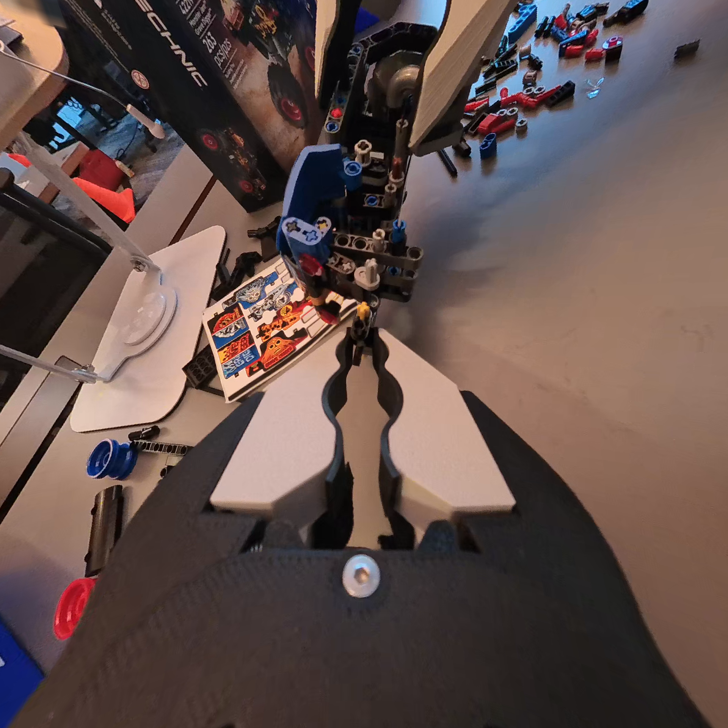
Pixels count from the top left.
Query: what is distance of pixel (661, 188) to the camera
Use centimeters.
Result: 16.0 cm.
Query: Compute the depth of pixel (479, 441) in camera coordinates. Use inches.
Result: 3.1 in.
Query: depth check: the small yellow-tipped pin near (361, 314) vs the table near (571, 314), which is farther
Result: The table.
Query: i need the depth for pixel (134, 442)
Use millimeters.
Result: 249 mm.
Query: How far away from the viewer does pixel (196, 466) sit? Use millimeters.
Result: 71 mm.
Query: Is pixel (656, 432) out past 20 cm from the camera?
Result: No.
